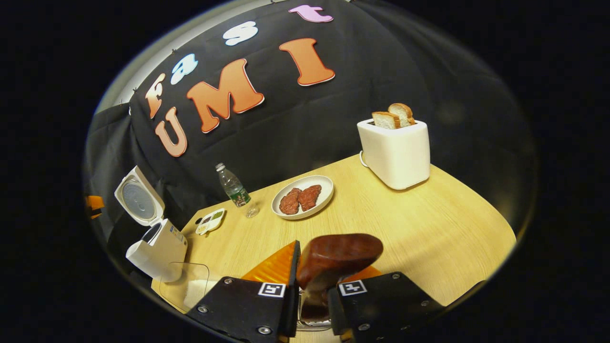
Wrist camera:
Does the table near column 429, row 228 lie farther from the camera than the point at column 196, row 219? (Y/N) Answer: N
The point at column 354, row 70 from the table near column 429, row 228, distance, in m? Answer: 0.699m
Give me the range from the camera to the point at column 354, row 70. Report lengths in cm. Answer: 49.5cm
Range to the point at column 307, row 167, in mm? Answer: 721mm
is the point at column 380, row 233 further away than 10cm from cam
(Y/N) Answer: Y
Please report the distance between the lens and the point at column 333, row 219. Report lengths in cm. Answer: 34.5cm
